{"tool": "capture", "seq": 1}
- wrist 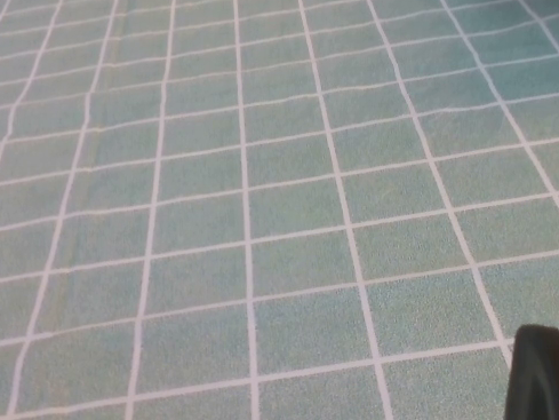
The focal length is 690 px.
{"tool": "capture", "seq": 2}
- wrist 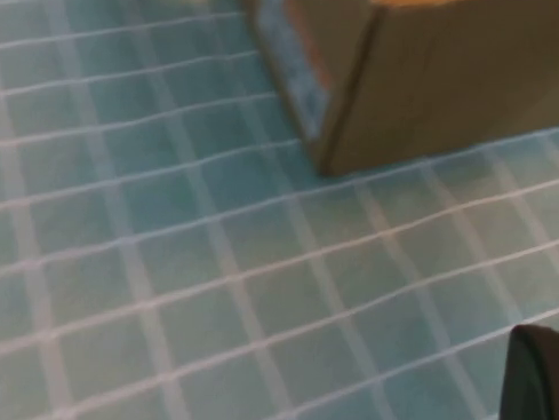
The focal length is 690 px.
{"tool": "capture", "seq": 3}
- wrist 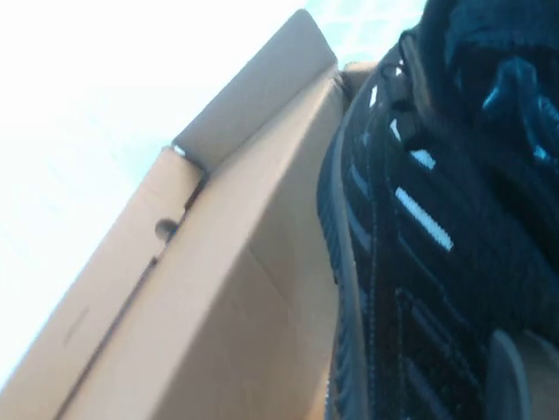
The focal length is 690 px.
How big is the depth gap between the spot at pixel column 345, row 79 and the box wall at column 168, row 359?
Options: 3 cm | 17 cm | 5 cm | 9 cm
9 cm

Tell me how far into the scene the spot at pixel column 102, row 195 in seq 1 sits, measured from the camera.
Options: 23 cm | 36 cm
36 cm

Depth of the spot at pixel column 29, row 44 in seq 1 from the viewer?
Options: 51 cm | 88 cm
51 cm

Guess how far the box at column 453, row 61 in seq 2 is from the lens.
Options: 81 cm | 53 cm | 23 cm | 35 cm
35 cm

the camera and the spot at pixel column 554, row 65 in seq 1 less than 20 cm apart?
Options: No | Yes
No

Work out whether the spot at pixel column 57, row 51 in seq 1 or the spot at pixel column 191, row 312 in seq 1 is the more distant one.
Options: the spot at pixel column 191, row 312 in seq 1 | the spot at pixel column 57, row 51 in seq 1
the spot at pixel column 57, row 51 in seq 1

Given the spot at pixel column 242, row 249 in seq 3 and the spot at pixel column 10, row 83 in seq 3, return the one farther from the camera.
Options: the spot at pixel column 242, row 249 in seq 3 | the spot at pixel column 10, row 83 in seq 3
the spot at pixel column 10, row 83 in seq 3

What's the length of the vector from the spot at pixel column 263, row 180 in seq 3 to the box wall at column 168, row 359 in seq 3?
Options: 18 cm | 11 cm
11 cm

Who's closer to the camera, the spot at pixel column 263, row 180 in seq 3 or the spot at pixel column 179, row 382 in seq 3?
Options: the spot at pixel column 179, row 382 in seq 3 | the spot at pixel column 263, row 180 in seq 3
the spot at pixel column 179, row 382 in seq 3

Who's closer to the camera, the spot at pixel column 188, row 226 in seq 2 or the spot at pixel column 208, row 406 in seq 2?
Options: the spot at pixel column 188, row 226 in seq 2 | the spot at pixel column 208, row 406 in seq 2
the spot at pixel column 208, row 406 in seq 2

